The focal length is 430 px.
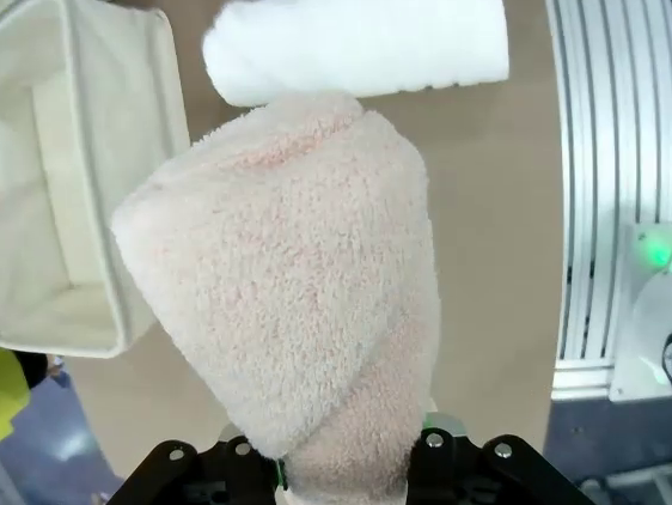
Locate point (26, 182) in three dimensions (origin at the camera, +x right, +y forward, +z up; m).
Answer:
(-0.344, 0.393, 0.082)

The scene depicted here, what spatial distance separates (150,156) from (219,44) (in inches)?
4.07

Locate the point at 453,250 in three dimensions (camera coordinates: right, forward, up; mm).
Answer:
(97, 350, 2)

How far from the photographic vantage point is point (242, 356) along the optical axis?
8.7 centimetres

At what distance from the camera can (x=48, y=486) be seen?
6.654ft

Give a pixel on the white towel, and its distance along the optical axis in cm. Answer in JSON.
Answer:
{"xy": [359, 38], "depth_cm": 25.5}

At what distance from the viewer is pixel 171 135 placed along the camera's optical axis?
0.347 m

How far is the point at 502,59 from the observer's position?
9.75 inches

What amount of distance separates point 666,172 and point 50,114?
2.326 feet

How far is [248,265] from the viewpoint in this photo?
8.2 centimetres

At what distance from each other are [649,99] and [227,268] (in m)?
0.522

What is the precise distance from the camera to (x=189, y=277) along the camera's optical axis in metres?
0.080

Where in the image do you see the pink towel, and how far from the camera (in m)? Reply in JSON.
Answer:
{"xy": [307, 302], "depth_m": 0.087}

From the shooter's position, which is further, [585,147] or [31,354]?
[31,354]

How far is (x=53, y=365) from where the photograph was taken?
68.71 inches

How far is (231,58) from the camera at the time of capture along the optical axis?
0.901 ft

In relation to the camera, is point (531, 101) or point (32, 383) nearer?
point (531, 101)

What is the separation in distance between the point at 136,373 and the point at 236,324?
462 mm

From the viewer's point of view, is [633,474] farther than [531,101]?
Yes
